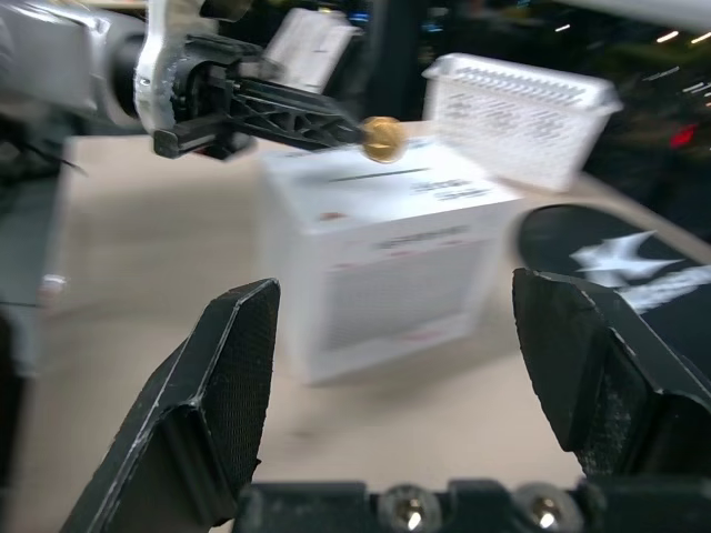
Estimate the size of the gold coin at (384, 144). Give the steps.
Physical size ≈ 2.8 cm
Edge pixels: (384, 117), (384, 162)
Apparent size = 162 − 117 = 45 px
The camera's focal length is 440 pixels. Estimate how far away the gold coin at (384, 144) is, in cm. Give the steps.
Distance from the camera = focal length × physical size / apparent size = 440 × 2.8 / 45 = 27.4 cm
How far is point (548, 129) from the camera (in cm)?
57.6
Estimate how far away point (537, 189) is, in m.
0.61
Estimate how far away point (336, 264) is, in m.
0.28
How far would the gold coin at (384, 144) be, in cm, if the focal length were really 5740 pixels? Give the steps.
Distance from the camera = focal length × physical size / apparent size = 5740 × 2.8 / 45 = 357.2 cm
